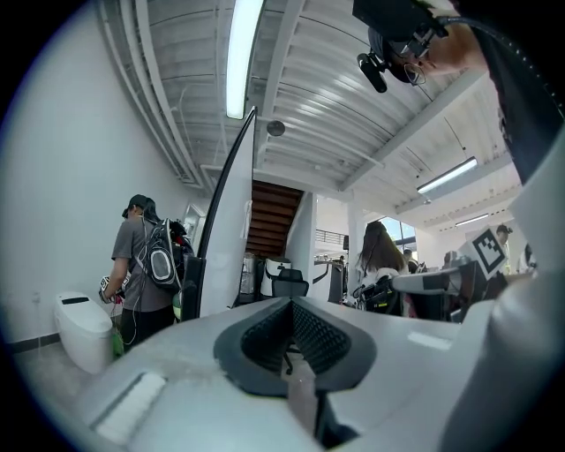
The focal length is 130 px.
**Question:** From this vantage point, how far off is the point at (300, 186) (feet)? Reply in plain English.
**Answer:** The scene depth at the point at (300, 186) is 7.9ft.

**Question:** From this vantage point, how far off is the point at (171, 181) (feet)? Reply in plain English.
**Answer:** The scene depth at the point at (171, 181) is 7.0ft.

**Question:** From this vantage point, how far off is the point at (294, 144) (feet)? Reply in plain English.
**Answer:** The scene depth at the point at (294, 144) is 5.9ft.

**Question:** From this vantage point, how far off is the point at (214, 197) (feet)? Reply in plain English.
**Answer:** The scene depth at the point at (214, 197) is 0.9ft.

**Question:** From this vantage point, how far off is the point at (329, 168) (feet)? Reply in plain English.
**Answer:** The scene depth at the point at (329, 168) is 7.1ft.

